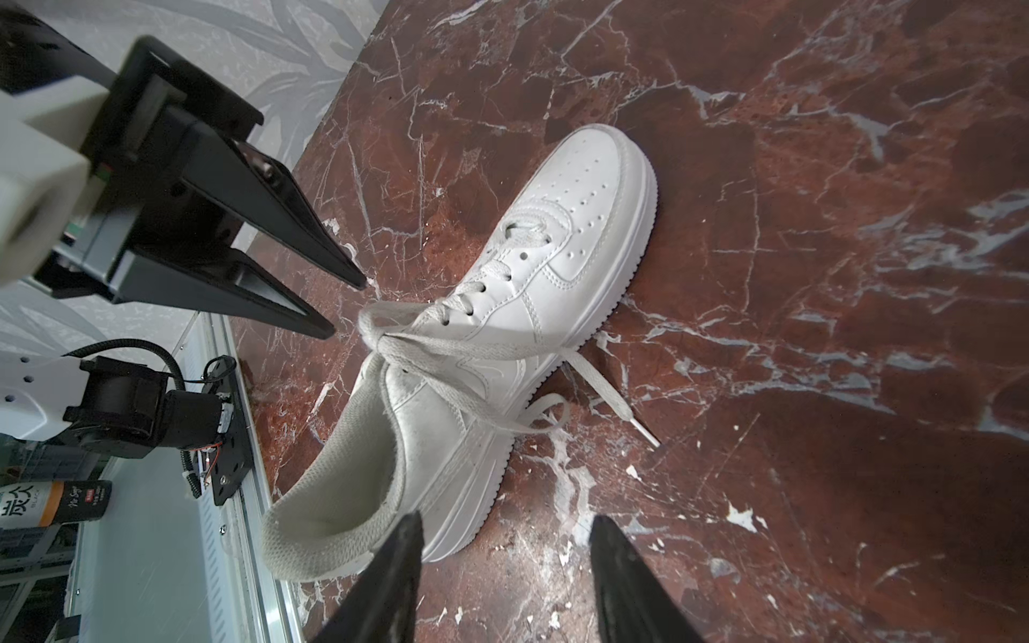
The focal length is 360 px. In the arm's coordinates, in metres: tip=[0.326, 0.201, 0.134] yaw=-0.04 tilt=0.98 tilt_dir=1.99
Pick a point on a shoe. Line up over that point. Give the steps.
Shoe: at (462, 358)
Spot straight below the gripper: (628, 501)
Offset right in the picture ≈ -0.051 m
Offset up in the picture ≈ 0.063 m
Picture right, in the arm's axes = (cos(yaw), sin(yaw)) = (cos(-0.04), sin(-0.04)) = (0.999, -0.040)
Picture up, in the arm's axes = (-sin(yaw), cos(yaw)) = (0.040, 0.999)
Move = offset right × picture right + offset up × picture up = -0.051 × (0.999, -0.040) + 0.063 × (0.040, 0.999) = (-0.048, 0.065) m
New position = tip + move = (0.326, 0.201) + (-0.048, 0.065) = (0.278, 0.266) m
Length of the move = √((-0.048)² + 0.065²) = 0.081 m
Lined up before the move (within 0.02 m)? 0.081 ≥ 0.02, so no
